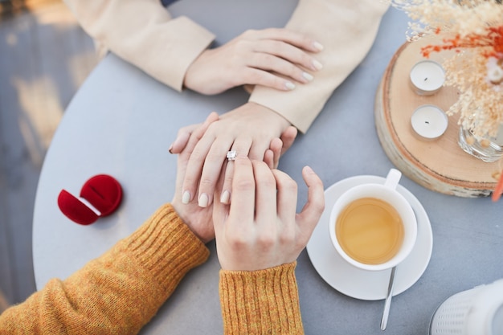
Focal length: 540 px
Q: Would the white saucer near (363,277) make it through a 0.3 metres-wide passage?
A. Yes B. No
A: A.
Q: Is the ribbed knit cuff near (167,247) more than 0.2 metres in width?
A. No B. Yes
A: A.
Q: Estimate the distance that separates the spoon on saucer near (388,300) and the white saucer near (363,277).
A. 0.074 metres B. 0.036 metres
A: B.
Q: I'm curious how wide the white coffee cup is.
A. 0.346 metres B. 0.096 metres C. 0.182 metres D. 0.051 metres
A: B.
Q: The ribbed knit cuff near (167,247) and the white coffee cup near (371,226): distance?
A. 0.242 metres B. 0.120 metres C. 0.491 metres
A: A.
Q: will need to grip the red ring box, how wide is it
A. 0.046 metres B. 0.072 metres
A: A.
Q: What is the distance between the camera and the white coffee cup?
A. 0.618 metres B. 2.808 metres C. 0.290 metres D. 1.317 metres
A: A.
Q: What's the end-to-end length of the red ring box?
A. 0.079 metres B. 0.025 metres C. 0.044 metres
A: A.
